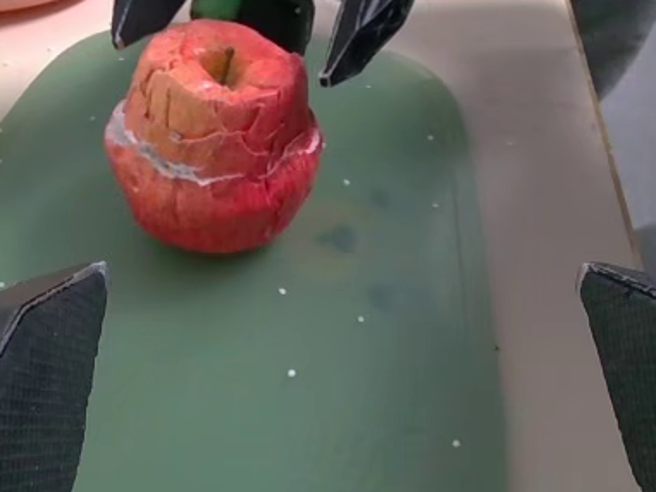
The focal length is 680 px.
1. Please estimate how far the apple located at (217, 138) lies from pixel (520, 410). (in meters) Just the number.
0.124
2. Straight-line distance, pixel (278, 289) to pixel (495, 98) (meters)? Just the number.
0.163
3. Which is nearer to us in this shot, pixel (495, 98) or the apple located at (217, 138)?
apple located at (217, 138)
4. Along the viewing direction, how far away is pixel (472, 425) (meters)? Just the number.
0.208
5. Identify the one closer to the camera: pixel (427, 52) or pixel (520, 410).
pixel (520, 410)
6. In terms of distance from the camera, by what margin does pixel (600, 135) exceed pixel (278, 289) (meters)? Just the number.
0.080
